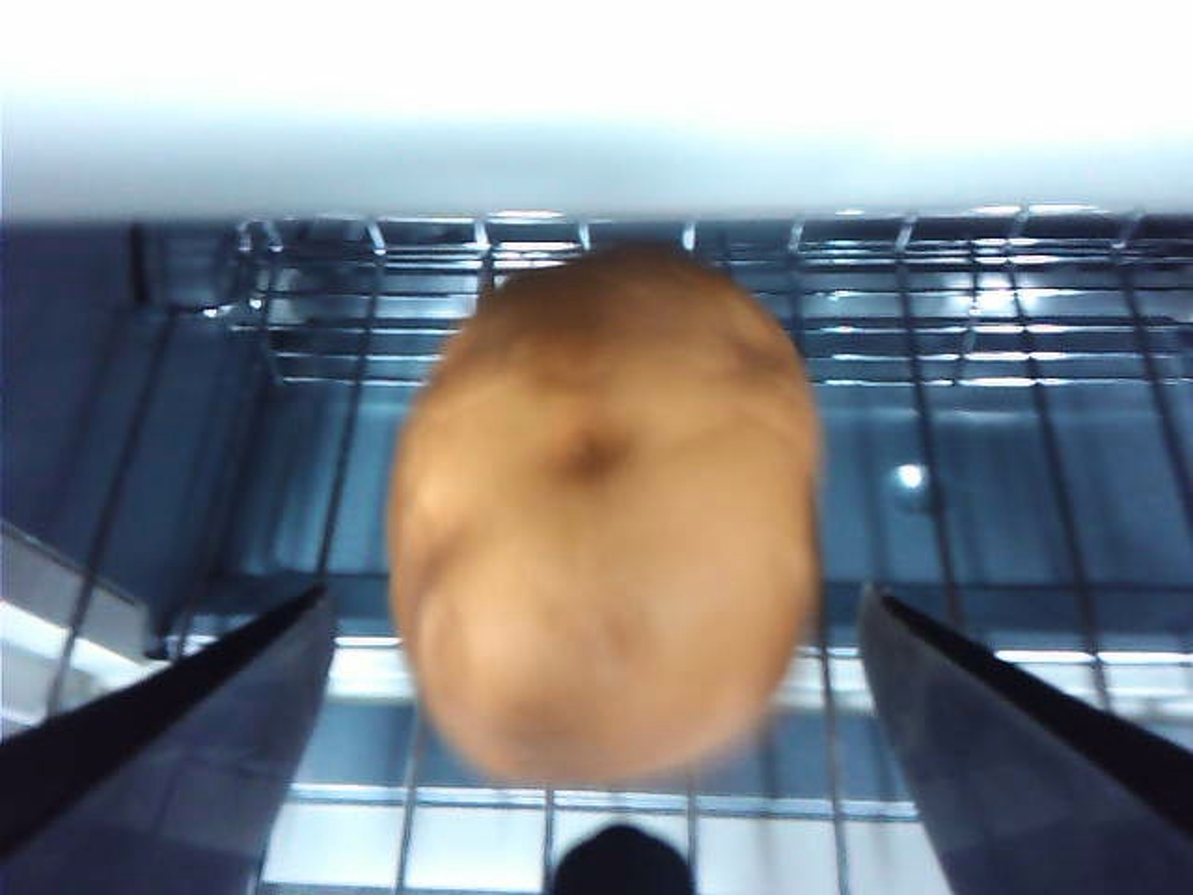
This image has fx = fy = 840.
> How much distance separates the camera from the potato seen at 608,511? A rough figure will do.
About 10 cm.
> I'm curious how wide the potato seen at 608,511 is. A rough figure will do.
About 6 cm.
